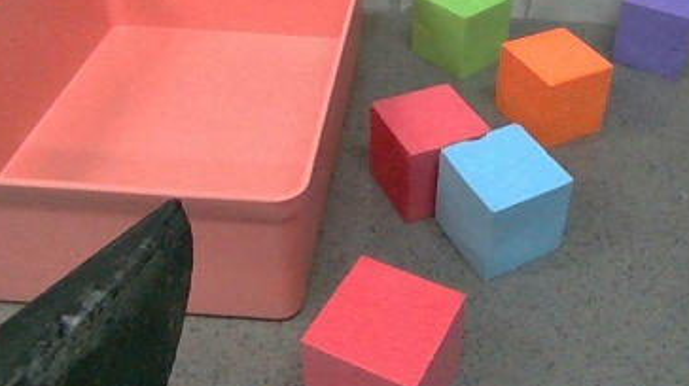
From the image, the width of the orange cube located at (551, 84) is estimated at 3.4 inches.
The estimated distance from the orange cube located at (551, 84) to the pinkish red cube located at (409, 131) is 4.6 inches.
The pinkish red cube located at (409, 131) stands 2.4 inches high.
